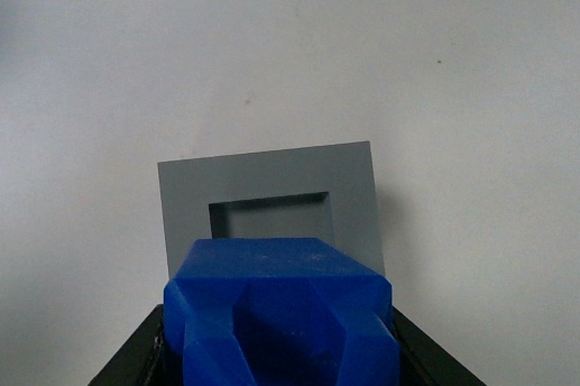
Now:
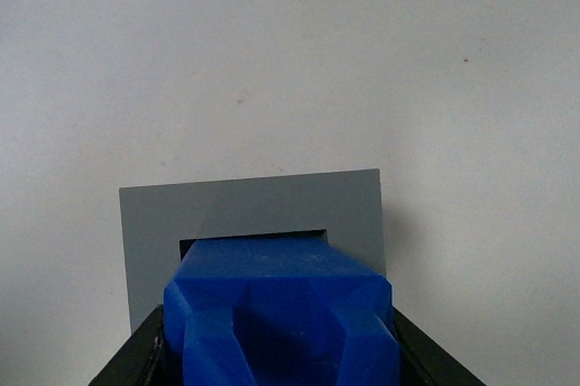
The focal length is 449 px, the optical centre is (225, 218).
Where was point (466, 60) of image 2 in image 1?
[440, 61]
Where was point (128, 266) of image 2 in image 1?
[166, 227]
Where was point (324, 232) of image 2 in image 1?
[327, 196]
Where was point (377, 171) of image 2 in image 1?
[368, 143]
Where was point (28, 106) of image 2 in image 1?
[63, 110]
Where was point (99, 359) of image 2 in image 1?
[129, 332]
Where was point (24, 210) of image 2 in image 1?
[60, 201]
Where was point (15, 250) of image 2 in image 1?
[52, 237]
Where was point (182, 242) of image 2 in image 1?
[211, 207]
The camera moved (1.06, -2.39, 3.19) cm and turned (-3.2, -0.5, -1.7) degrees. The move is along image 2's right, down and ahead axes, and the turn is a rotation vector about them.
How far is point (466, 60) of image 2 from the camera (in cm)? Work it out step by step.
In image 1: (440, 61)
Lens distortion: small
Corrected for the turn = (440, 61) rotated by (3.2, 0.5, 1.7) degrees = (455, 38)
Shift in y = 38 - 60 = -22 px
Pixels from centre = 38 - 218 = -180 px
Depth = (focal length × move down - pixels from centre × move ahead) / shift = (449 × (-2.39) - (-180) × 3.19) / (-22) = (-1073.11 - (-574.2)) / (-22) = -498.91 / (-22) = 22.7 cm
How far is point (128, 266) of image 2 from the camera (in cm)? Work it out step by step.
In image 1: (166, 227)
Lens distortion: small
Corrected for the turn = (166, 227) rotated by (3.2, 0.5, 1.7) degrees = (170, 200)
Shift in y = 200 - 266 = -66 px
Pixels from centre = 200 - 218 = -18 px
Depth = (focal length × move down - pixels from centre × move ahead) / shift = (449 × (-2.39) - (-18) × 3.19) / (-66) = (-1073.11 - (-57.42)) / (-66) = -1015.69 / (-66) = 15.4 cm
